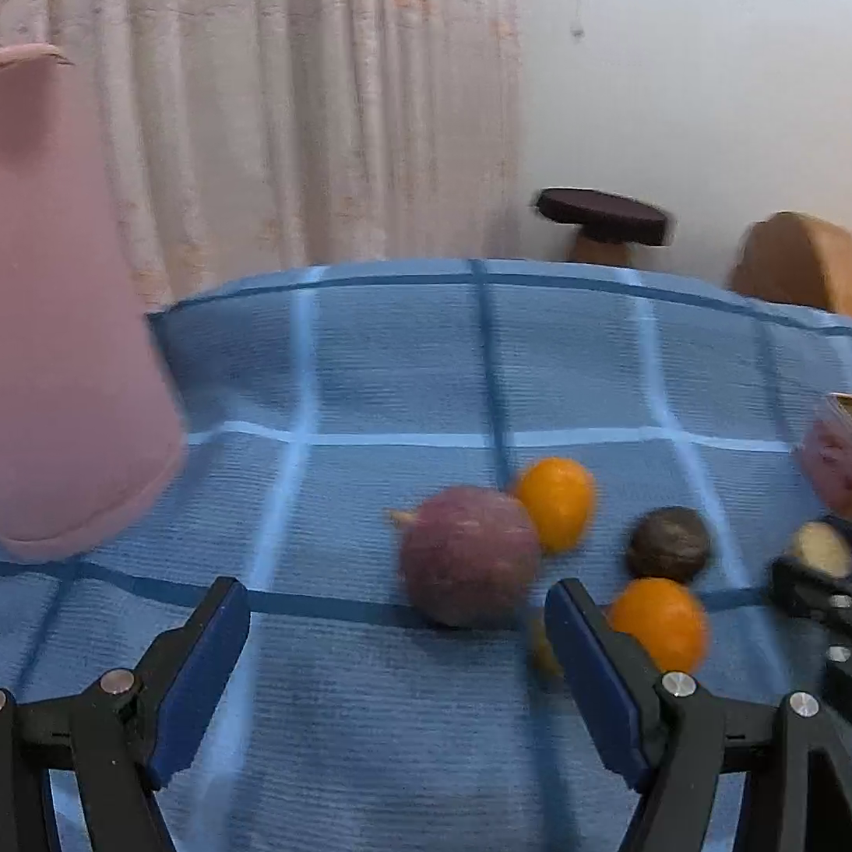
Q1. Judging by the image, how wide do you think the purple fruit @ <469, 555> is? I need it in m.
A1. 0.046

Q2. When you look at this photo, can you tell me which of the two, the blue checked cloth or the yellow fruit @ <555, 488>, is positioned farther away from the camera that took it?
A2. yellow fruit

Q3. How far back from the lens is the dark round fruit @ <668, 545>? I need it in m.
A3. 0.161

